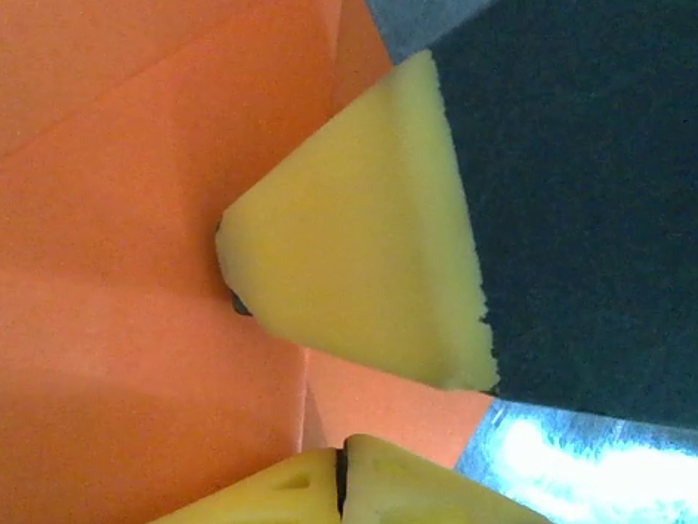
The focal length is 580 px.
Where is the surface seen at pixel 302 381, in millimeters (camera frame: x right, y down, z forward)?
(-8, 19, 95)

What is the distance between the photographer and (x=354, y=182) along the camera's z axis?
61 millimetres

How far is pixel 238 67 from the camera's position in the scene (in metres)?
0.09

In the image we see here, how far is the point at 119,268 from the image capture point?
0.07 meters

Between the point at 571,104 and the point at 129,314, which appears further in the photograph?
the point at 129,314

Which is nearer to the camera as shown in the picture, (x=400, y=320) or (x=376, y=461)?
(x=400, y=320)

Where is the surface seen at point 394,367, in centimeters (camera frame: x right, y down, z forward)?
(0.5, 1.1, 6.2)

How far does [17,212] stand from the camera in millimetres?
66

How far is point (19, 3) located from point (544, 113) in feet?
0.20

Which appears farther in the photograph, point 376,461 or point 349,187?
point 376,461

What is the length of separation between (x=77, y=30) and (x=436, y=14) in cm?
7.5

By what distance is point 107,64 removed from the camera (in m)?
0.07

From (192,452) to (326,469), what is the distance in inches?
0.74

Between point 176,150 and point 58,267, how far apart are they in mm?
22

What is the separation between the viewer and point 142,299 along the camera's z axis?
0.08 meters

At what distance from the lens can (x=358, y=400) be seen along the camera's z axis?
0.10m

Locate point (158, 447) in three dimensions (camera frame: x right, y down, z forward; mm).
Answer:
(-25, 25, 78)

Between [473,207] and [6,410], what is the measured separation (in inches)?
2.20

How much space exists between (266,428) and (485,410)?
60 millimetres

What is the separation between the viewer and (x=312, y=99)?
9.6 centimetres

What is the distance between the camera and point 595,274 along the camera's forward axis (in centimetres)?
5.6
